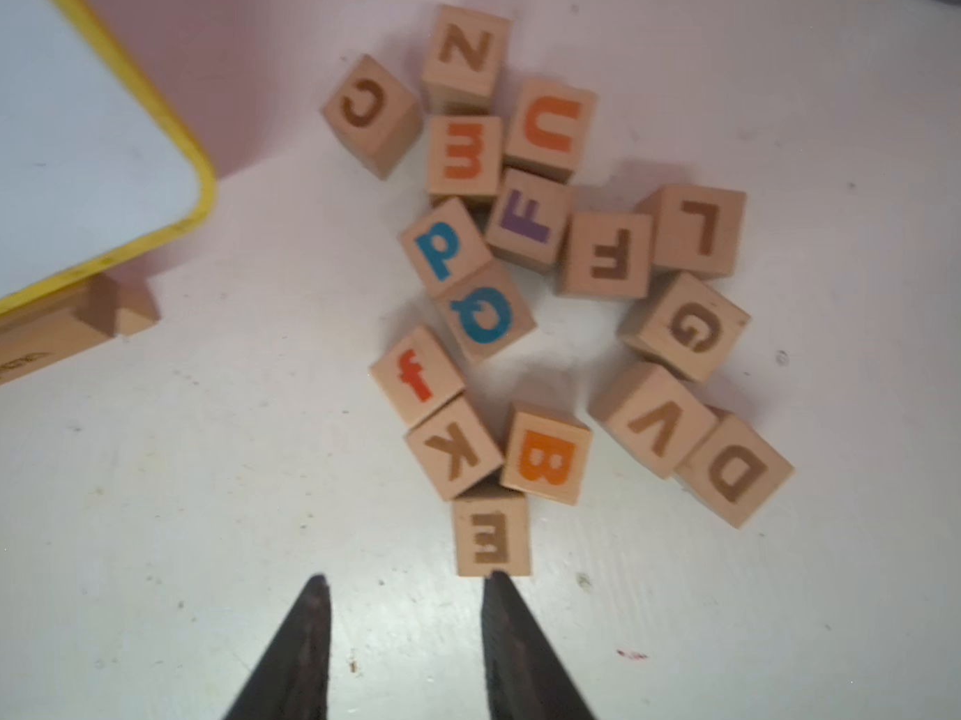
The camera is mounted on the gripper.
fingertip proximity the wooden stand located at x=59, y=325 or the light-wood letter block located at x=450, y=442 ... light-wood letter block
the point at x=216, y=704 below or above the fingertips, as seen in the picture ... below
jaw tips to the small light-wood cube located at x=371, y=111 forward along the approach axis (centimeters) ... 15.4
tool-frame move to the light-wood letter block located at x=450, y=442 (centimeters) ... 1.3 right, 3.5 down, 9.0 forward
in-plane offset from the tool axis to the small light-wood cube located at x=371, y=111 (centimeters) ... 2.0 left, 7.7 up
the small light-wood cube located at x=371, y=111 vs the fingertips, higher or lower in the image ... higher
